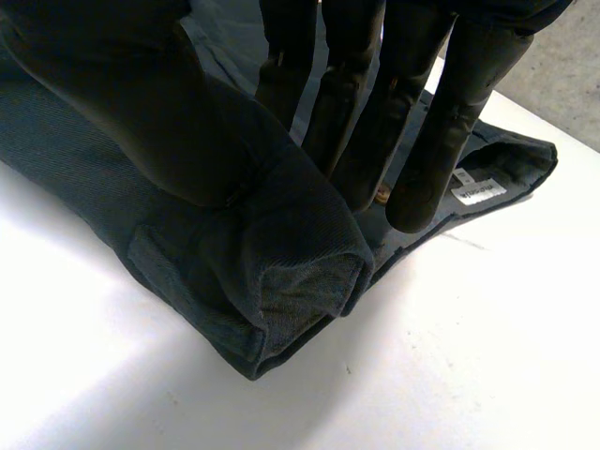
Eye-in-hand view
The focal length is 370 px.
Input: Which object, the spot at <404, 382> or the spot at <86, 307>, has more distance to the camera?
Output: the spot at <404, 382>
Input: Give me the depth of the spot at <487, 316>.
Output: 19.2 cm
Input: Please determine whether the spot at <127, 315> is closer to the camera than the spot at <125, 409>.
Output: no
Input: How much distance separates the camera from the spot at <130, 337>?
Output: 12.5 cm
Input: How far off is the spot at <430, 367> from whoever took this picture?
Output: 15.7 cm
